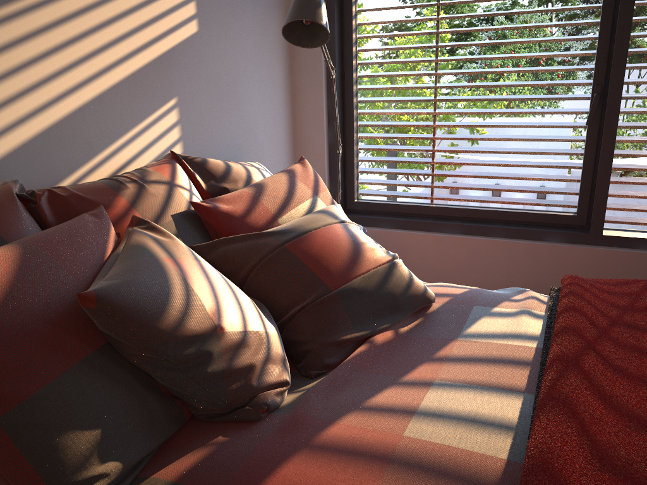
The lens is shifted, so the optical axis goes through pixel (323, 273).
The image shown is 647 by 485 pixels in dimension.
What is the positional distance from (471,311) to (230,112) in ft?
5.16

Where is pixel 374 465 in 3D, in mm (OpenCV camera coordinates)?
(101, 381, 1112)

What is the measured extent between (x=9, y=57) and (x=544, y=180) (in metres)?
2.54

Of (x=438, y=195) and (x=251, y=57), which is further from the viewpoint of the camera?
(x=438, y=195)

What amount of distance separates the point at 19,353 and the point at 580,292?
1.58m

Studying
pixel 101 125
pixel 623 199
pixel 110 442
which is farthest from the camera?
pixel 623 199

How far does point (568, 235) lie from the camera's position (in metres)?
2.95

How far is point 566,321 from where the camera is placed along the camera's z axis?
5.02 feet

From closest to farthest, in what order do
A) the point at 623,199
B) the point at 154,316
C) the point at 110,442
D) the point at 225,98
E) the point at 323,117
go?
the point at 110,442, the point at 154,316, the point at 225,98, the point at 623,199, the point at 323,117

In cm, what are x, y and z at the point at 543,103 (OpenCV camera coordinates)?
(115, -89, 292)

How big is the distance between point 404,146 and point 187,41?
141 cm

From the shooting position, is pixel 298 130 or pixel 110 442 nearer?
pixel 110 442

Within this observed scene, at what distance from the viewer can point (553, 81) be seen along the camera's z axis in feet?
9.40

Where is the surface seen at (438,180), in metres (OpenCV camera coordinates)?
(0.67, -0.54, 3.27)

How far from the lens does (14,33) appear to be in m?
1.68

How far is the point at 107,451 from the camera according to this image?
1127 millimetres

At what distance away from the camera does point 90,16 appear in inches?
75.6

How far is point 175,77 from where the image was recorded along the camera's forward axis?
2345 mm

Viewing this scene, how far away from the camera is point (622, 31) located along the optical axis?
8.46 feet

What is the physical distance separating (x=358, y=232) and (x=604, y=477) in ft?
3.63

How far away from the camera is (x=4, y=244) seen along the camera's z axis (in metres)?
1.39

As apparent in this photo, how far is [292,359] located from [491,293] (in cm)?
82

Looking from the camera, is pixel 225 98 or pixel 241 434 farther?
pixel 225 98
